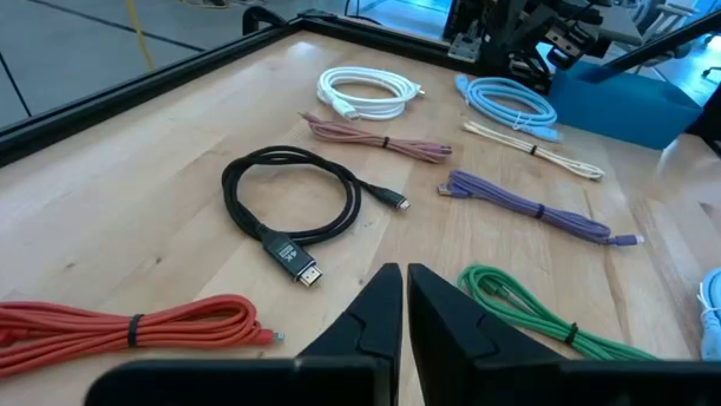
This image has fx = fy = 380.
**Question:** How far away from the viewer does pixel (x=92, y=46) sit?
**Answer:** Around 108.8 in

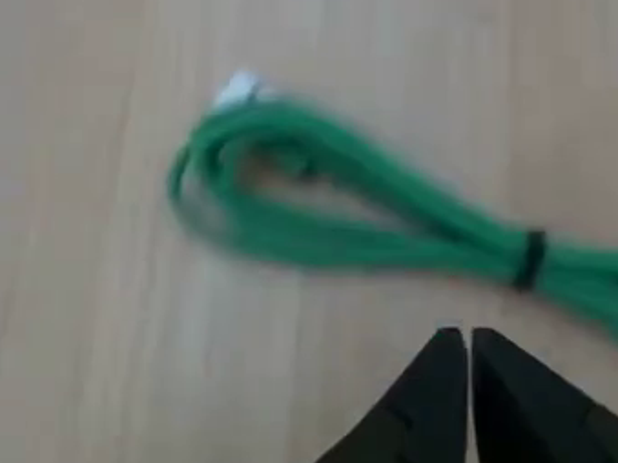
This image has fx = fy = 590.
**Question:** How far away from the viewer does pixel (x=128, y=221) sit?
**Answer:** Around 5.8 in

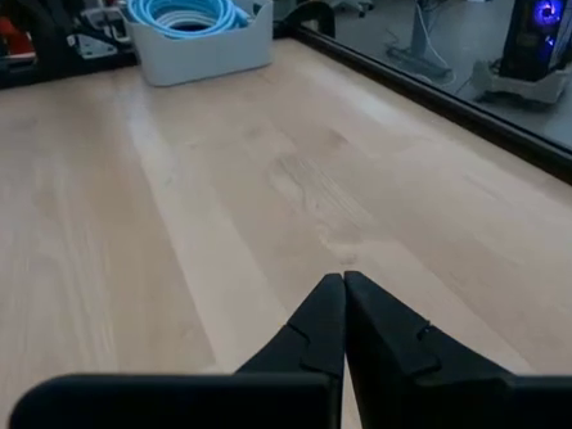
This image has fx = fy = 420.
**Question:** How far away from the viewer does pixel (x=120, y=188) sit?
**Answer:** Around 14.5 in

